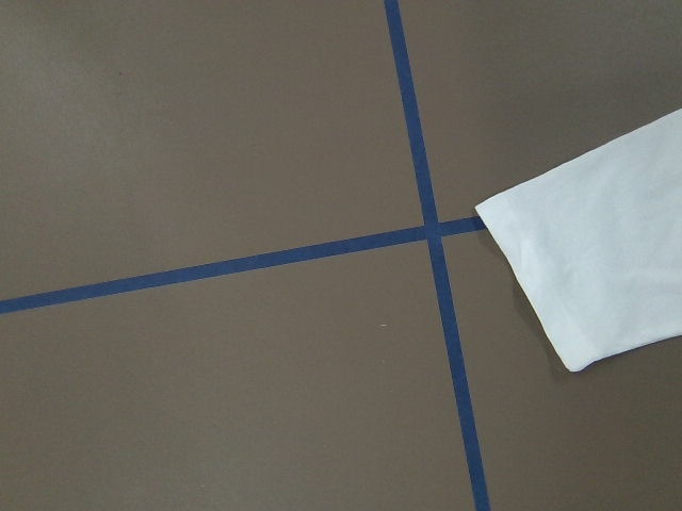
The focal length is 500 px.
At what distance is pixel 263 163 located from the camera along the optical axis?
1.177 ft

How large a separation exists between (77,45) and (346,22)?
20.6 centimetres

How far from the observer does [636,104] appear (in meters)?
0.338

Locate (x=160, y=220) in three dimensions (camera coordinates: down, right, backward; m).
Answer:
(-0.028, -0.133, -0.364)

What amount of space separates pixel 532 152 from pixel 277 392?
24.5cm

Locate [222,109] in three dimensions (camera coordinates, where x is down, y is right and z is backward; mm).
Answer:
(-110, -87, -363)

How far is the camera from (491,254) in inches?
13.49

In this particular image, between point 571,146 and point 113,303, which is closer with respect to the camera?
point 571,146

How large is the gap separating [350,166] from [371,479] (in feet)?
0.722

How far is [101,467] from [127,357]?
0.083 metres

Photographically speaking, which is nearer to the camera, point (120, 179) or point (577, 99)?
point (577, 99)

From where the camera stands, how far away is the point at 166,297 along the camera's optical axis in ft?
1.185

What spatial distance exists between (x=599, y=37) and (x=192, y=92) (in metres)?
0.291

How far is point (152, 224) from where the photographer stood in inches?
14.33

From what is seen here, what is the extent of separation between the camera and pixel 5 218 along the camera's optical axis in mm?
374

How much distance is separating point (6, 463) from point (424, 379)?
316mm

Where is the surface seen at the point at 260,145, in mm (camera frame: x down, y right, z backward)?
(-82, -59, -359)

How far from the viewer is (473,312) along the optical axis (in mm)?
342

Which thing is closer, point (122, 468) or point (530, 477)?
point (530, 477)

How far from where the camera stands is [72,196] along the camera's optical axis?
14.57 inches

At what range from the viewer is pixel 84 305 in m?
0.366
